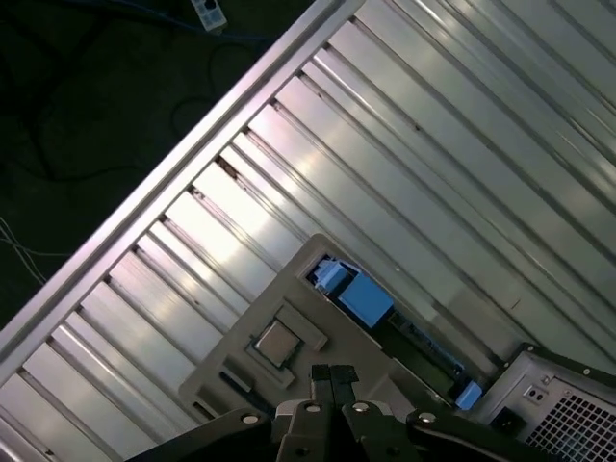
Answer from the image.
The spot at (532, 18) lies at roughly 40.0 cm from the camera.
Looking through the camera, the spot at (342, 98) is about 38.9 cm away.
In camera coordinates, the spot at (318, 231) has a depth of 38.2 cm.
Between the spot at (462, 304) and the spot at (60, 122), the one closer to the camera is the spot at (462, 304).
